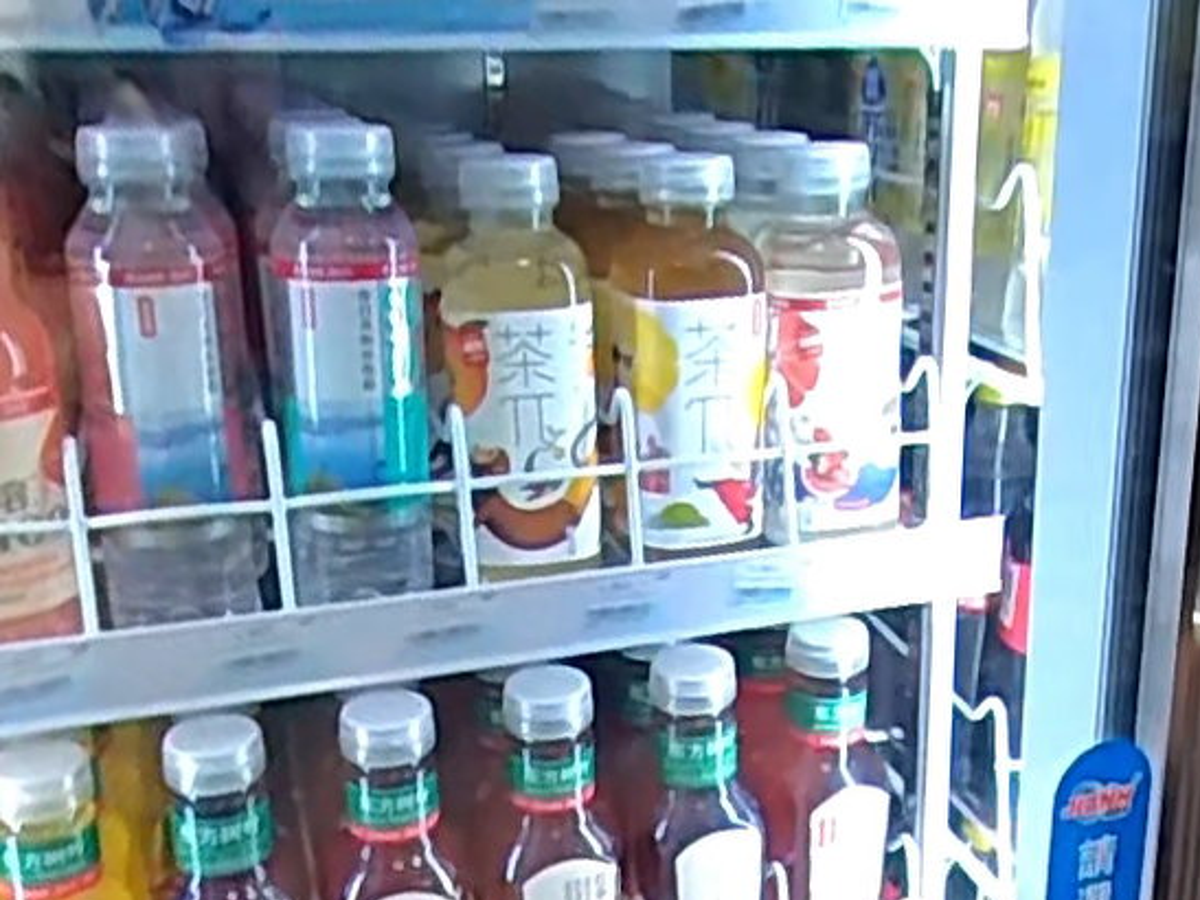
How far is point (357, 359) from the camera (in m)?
0.537
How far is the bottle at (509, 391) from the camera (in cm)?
61.6
